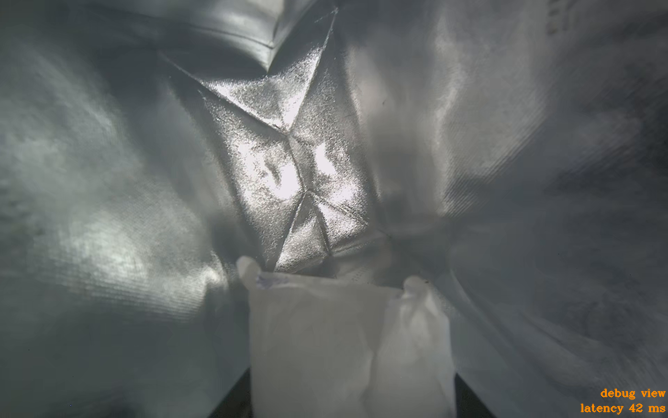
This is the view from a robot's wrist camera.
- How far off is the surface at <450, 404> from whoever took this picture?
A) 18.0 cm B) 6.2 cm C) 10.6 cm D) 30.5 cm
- B
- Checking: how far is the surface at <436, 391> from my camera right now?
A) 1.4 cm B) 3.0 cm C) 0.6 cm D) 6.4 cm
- D
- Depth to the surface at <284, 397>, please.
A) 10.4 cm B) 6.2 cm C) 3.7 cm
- B
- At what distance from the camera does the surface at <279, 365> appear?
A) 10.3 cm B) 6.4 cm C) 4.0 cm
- B
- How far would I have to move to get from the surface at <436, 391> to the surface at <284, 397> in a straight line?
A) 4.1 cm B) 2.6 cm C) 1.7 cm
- A
